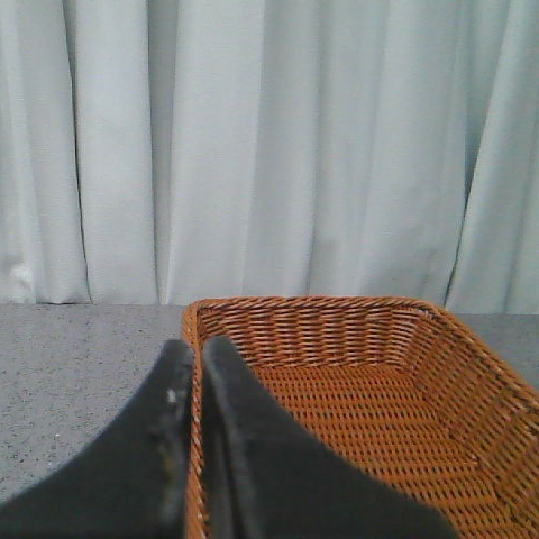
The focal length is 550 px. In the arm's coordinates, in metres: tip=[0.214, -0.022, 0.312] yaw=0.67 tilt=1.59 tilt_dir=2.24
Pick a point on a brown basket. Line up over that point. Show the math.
Brown basket: pixel (374, 381)
Where the gripper would land: below the image
Gap right in the image ≈ 0.180 m
Gap up in the image ≈ 0.326 m
Image right, in the arm's axes = (cos(yaw), sin(yaw)) = (cos(0.67), sin(0.67)) = (0.784, 0.621)
Image up, in the arm's axes = (-sin(yaw), cos(yaw)) = (-0.621, 0.784)
Move = gap right * image right + gap up * image up = 0.180 * (0.784, 0.621) + 0.326 * (-0.621, 0.784) = (-0.061, 0.367) m
New position = tip + move = (0.214, -0.022) + (-0.061, 0.367) = (0.153, 0.345) m
Length of the move = sqrt((-0.061)^2 + 0.367^2) = 0.372 m
Lined up before the move (within 0.02 m)? 0.372 >= 0.02, so no
